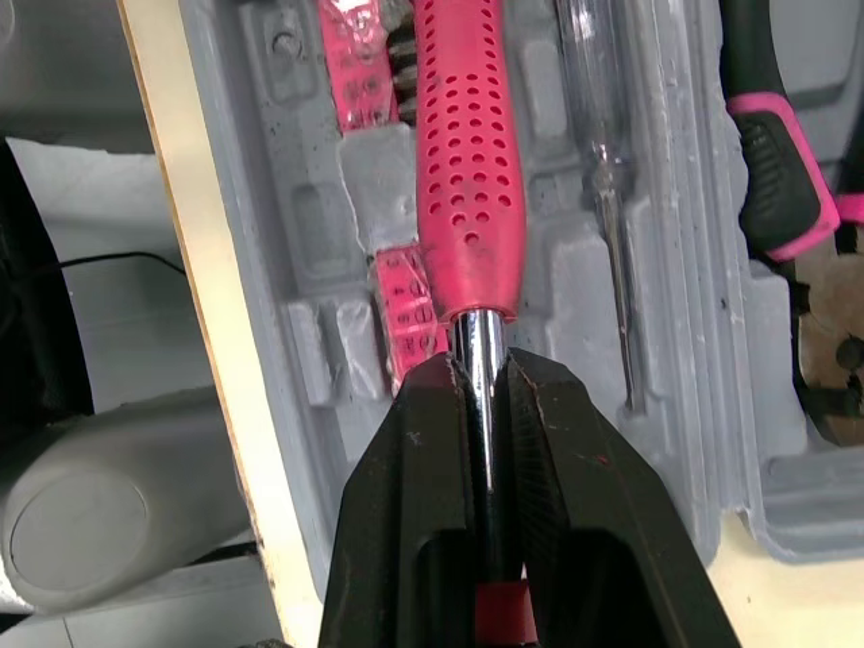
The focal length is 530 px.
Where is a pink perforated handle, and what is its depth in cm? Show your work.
Pixel: (469, 174)
Edges: (418, 160), (519, 158)
Apparent span = √((519 − 418)² + (160 − 158)²) = 101 px
Physical span ≈ 2.1 cm
Depth = focal length × physical span / apparent span = 530 × 2.1 / 101 = 11.0 cm
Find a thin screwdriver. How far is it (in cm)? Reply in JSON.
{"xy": [586, 20], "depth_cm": 13.6}
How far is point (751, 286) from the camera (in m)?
0.143
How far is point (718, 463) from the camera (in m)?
0.148
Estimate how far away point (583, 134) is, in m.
0.141
